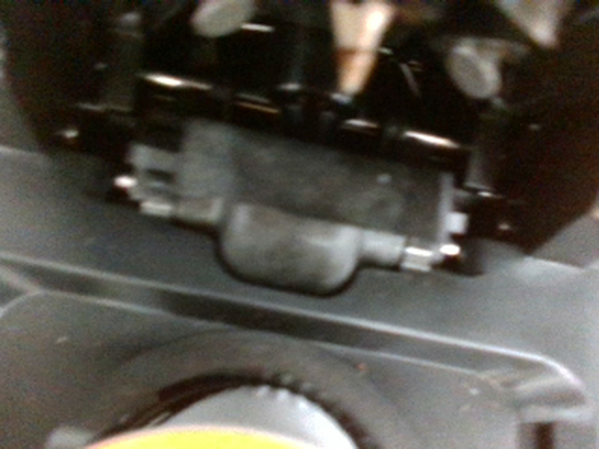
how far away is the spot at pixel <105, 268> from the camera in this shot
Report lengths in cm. approximately 8.7 cm
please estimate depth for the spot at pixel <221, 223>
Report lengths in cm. approximately 9.1 cm
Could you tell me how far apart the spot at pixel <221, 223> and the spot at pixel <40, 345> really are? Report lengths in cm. approximately 3.4 cm
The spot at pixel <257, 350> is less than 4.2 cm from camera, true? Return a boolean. false
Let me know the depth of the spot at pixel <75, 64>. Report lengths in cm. approximately 9.6 cm
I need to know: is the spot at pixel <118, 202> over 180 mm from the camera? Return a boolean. false
